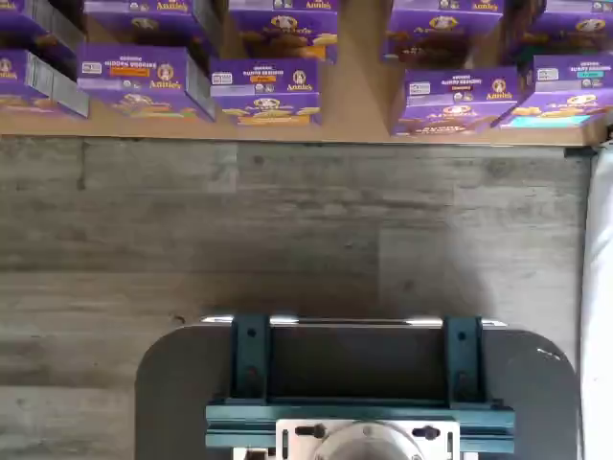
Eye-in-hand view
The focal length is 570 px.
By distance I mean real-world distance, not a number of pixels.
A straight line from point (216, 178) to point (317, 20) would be 0.338 m long.
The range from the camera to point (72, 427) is 1.009 m.
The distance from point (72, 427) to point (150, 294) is 0.268 m.
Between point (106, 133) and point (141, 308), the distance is 0.299 m.
